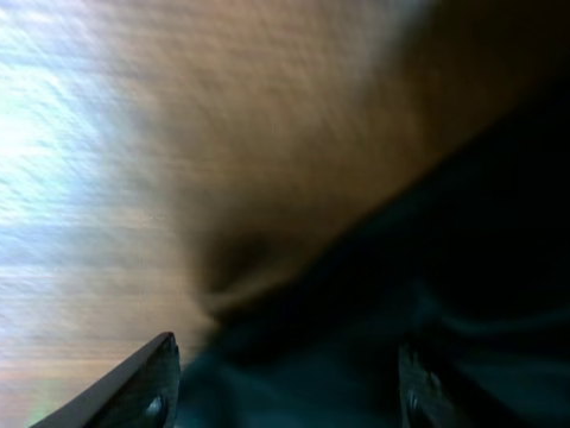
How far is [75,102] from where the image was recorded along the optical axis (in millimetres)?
62

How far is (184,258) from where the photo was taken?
0.306ft

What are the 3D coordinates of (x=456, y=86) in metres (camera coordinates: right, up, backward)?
(0.030, 0.022, -0.066)

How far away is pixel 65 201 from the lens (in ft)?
0.252

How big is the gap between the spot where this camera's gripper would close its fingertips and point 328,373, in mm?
41

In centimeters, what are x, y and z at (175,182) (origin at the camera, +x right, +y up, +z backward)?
(-2.2, 0.6, -7.6)

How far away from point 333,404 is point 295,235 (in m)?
0.083

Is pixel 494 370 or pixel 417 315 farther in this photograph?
pixel 494 370

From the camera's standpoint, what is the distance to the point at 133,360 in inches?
3.02

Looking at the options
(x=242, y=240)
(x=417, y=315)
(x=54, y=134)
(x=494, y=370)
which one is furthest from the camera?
(x=494, y=370)

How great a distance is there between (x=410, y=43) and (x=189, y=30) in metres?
0.034

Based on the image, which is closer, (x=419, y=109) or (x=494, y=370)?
(x=419, y=109)

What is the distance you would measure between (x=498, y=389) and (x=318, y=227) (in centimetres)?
10.8

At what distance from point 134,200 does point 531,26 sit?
0.077 meters

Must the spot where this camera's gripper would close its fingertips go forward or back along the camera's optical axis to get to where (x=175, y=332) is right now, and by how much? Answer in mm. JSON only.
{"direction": "forward", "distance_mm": 24}

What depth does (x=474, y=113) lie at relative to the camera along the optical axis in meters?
0.070

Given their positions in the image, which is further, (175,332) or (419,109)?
(175,332)

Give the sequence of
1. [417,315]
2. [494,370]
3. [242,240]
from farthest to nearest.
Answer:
1. [494,370]
2. [417,315]
3. [242,240]

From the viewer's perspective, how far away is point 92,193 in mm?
76

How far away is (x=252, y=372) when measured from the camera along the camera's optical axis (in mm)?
125

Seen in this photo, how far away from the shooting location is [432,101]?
2.66 inches

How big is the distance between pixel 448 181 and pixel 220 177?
4.7cm

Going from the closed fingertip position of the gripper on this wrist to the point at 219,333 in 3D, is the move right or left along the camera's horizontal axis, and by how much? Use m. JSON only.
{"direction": "left", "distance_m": 0.021}

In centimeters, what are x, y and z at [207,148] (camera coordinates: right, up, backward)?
(-1.4, 1.2, -7.1)

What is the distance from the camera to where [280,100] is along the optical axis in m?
0.065

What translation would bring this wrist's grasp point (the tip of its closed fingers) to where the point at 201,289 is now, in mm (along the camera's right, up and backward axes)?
(-23, 14, -8)

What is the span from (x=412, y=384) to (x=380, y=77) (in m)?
0.063
